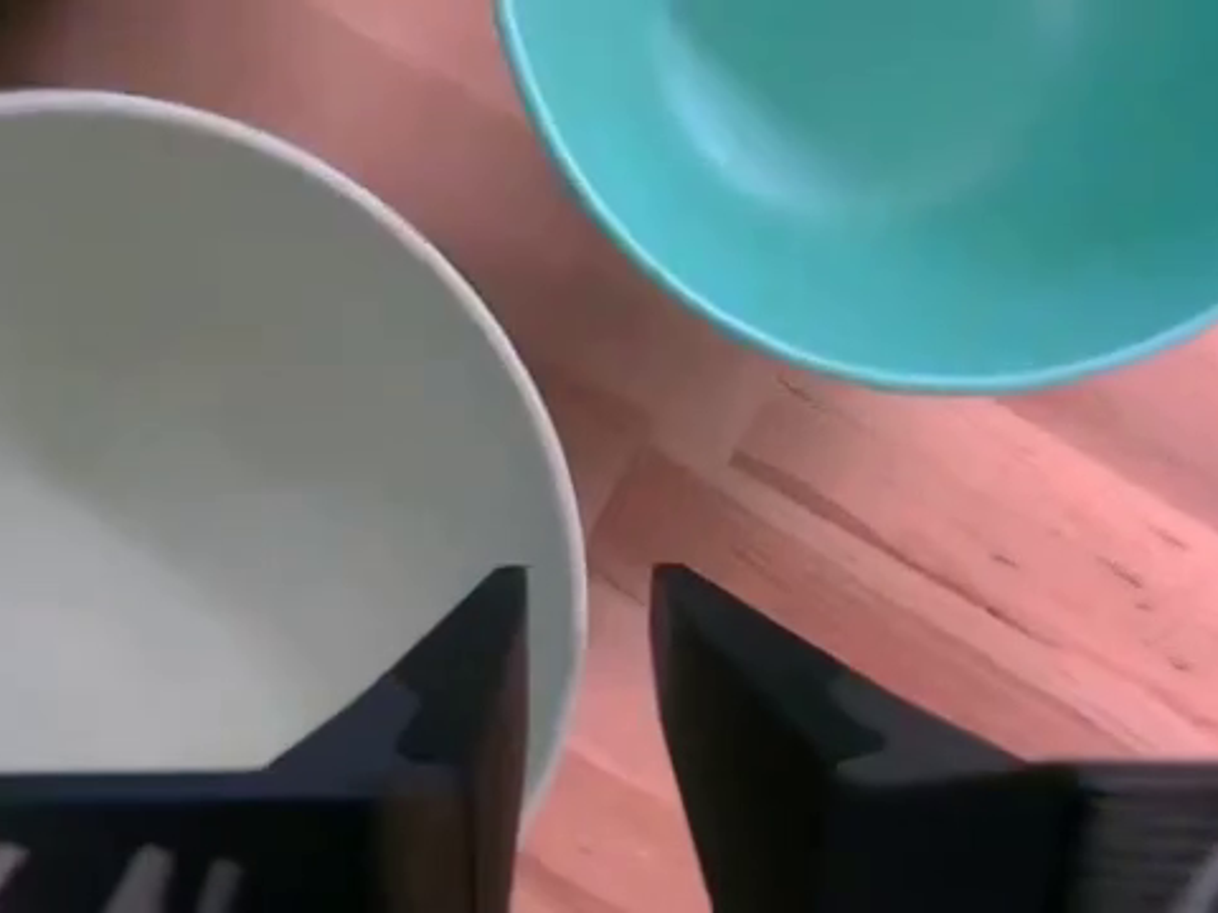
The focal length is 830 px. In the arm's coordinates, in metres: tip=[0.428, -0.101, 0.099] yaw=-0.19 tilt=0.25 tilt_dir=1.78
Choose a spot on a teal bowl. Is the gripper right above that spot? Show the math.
Teal bowl: pixel (937, 178)
Spot straight below the gripper: (601, 477)
Gap right in the picture ~ 0.076 m
Gap up in the picture ~ 0.072 m
Picture right, in the arm's axes = (cos(yaw), sin(yaw)) = (cos(-0.19), sin(-0.19)) = (0.982, -0.189)
Picture up, in the arm's axes = (-sin(yaw), cos(yaw)) = (0.189, 0.982)
Move = gap right * picture right + gap up * picture up = 0.076 * (0.982, -0.189) + 0.072 * (0.189, 0.982) = (0.088, 0.056) m
Goal = tip + move = (0.428, -0.101) + (0.088, 0.056) = (0.516, -0.045) m
Length of the move = sqrt(0.088**2 + 0.056**2) = 0.104 m
Lined up (within 0.02 m)? 0.104 >= 0.02, so no
